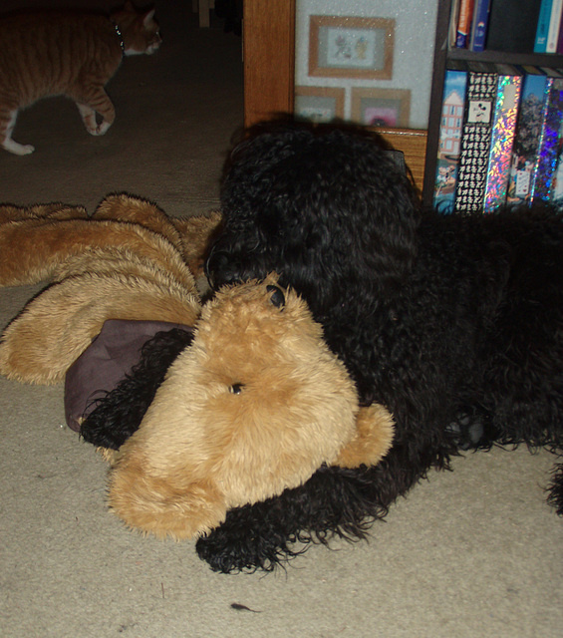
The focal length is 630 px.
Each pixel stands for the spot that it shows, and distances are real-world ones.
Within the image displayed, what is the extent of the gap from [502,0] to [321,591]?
1867 mm

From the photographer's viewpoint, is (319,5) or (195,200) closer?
(319,5)

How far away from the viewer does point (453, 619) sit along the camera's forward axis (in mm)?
1161

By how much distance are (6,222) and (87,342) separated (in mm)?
783

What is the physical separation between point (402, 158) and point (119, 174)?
1.55m

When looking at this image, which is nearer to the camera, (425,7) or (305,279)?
(305,279)

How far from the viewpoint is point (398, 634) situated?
1.14 metres

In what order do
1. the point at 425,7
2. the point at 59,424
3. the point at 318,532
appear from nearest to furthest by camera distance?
the point at 318,532 < the point at 59,424 < the point at 425,7

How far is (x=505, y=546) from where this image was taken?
129cm

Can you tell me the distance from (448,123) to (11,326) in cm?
159

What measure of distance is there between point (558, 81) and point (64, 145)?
2.43 meters

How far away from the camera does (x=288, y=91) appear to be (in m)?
2.21

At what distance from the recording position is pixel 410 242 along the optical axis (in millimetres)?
1293

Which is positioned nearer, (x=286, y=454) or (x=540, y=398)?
(x=286, y=454)

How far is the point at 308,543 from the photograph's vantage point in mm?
1313

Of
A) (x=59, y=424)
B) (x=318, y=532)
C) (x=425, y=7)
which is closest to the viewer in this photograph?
(x=318, y=532)

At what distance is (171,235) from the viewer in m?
2.18

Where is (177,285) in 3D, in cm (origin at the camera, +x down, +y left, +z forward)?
(-9, 29, 176)

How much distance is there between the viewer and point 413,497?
141cm

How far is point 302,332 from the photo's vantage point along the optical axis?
1140mm

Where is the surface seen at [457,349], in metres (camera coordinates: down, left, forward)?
(0.07, -0.40, 1.42)

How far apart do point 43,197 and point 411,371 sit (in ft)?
6.50

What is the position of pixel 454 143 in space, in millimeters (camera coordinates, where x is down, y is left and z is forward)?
(-628, -619, 2246)
